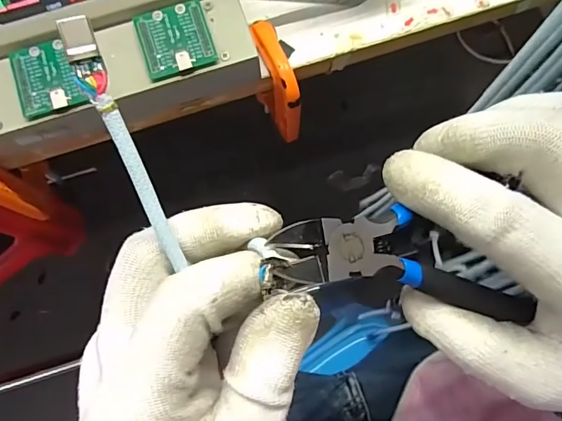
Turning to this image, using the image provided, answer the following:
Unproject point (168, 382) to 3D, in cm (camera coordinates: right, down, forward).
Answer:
(-3.1, 4.8, 12.4)

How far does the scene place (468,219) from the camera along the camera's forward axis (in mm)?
135

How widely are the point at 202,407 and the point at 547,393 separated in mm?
113

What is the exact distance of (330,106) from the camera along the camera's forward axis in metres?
1.073

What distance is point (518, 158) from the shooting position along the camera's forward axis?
0.455 ft

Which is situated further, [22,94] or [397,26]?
[397,26]

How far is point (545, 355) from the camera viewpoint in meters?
0.147

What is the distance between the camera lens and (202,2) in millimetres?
273

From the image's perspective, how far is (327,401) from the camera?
42.5 centimetres

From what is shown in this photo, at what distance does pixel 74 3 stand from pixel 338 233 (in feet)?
0.715

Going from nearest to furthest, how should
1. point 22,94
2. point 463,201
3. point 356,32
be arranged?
point 463,201 < point 22,94 < point 356,32

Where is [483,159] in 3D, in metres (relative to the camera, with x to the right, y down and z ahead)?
(0.065, -0.016, 0.147)

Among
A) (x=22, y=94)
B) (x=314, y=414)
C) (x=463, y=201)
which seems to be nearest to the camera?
(x=463, y=201)

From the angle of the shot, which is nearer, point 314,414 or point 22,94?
point 22,94

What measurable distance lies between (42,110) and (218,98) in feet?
0.328

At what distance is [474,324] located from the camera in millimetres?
153

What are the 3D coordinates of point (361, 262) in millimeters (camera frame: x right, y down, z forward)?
(25, 17, 143)

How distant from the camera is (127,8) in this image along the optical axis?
269 mm

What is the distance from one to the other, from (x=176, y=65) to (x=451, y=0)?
18.3 centimetres

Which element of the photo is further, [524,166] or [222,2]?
[222,2]

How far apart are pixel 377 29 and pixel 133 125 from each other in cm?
16.8

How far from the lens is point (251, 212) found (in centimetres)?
15.0

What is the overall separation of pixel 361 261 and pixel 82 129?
0.705ft
